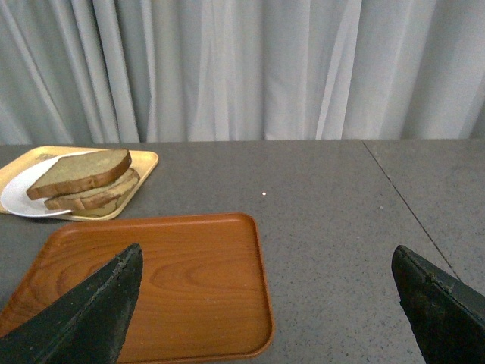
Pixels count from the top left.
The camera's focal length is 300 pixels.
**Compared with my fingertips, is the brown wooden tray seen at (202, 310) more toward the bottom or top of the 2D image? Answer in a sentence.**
The brown wooden tray seen at (202, 310) is nearer the bottom of the 2D image than the fingertips.

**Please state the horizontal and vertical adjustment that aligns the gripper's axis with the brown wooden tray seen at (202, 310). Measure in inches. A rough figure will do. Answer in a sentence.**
The sideways and vertical offset from the gripper's axis to the brown wooden tray seen at (202, 310) is 2 in left and 9 in down.

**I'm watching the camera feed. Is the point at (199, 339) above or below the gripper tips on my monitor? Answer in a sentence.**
The point at (199, 339) appears below the gripper tips in the frame.

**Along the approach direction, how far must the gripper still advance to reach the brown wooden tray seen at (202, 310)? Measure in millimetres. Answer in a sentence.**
For the fingertips to be even with the brown wooden tray seen at (202, 310), the arm must advance 150 mm.

